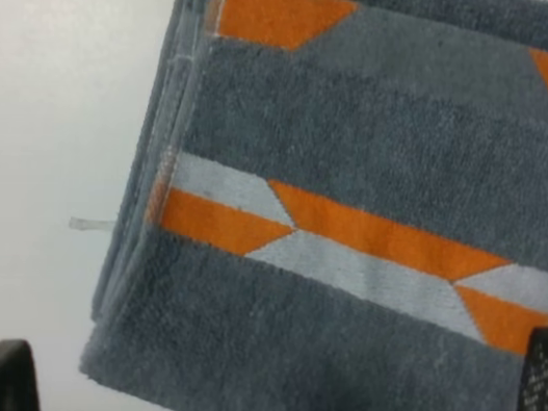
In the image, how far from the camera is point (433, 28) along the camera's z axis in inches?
8.92

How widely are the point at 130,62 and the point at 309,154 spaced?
87mm

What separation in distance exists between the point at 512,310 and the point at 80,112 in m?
0.19

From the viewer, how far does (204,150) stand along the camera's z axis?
0.24m

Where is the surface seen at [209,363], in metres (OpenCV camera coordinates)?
(-0.024, 0.058, 0.233)

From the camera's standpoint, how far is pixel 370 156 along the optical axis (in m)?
0.23

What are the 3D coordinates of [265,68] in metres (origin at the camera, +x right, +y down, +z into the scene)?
(-0.003, -0.050, 0.234)

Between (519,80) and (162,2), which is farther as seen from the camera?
(162,2)

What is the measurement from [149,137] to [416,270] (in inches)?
4.60

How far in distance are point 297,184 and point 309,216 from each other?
0.042ft

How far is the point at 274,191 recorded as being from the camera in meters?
0.24

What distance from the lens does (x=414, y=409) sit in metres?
0.23

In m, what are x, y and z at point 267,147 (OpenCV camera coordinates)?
(-0.002, -0.022, 0.236)

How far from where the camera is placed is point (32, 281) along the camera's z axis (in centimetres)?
27.4

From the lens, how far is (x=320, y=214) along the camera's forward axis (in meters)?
0.24

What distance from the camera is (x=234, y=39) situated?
0.774ft

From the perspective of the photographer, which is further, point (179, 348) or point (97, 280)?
point (97, 280)

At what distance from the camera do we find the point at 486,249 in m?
0.23

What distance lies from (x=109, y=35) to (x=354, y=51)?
0.10 meters

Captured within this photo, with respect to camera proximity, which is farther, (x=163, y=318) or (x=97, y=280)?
(x=97, y=280)

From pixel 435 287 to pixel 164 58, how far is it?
137 mm
